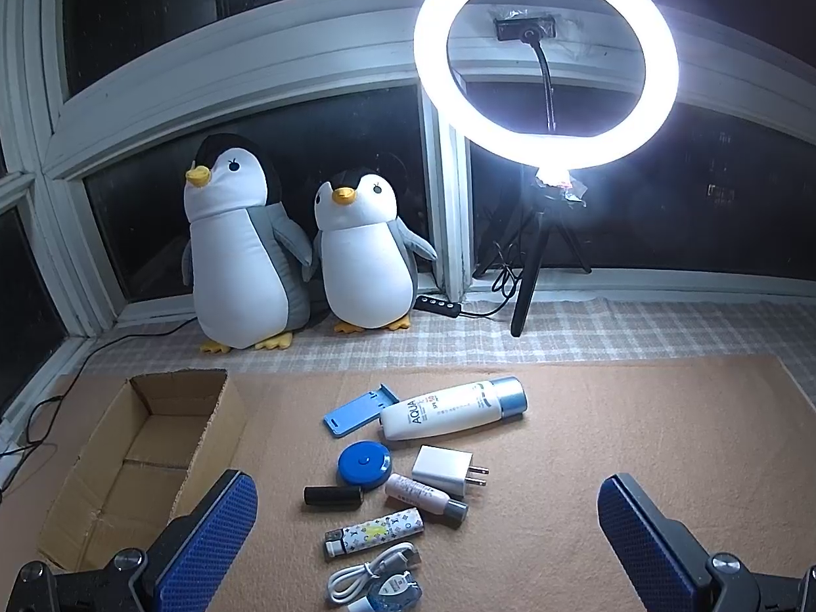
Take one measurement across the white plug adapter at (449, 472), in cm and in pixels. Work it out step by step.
Real size ≈ 3.7 cm
Opposite edges: (445, 491), (455, 450)
Size in pixels = sqrt((455 - 445)^2 + (491 - 450)^2) = 42 px
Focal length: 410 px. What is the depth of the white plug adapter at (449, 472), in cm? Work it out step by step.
Depth = focal length * real size / size in pixels = 410 * 3.7 / 42 = 36.1 cm
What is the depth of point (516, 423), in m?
0.40
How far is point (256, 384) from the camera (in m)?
0.47
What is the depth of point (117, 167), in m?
0.50
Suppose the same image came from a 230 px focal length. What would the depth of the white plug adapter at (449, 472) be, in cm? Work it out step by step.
Depth = focal length * real size / size in pixels = 230 * 3.7 / 42 = 20.3 cm
